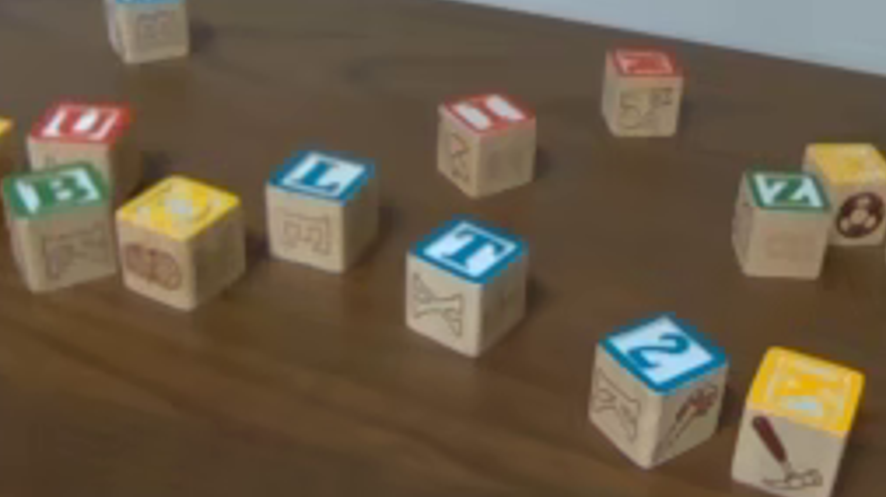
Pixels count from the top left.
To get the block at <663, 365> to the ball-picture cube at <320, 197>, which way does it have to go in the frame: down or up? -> up
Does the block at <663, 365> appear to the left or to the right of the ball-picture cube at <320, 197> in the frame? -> right
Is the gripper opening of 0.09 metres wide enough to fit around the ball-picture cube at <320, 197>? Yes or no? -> Yes
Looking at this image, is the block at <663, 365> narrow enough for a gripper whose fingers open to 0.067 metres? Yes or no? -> Yes
